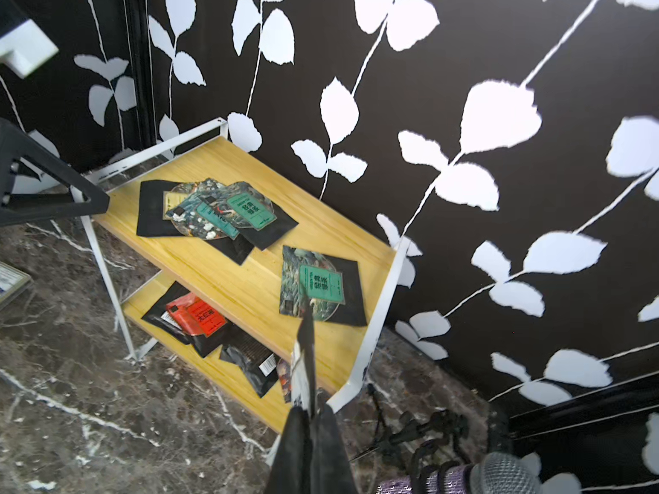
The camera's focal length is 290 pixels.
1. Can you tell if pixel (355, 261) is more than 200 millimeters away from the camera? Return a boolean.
True
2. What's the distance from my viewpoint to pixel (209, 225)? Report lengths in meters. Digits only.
0.282
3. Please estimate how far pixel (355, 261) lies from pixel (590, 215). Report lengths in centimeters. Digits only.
38.7
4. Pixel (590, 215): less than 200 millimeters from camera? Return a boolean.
False
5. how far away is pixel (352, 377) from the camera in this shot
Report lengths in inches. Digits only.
8.8
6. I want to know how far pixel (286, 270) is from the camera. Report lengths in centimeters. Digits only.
29.1
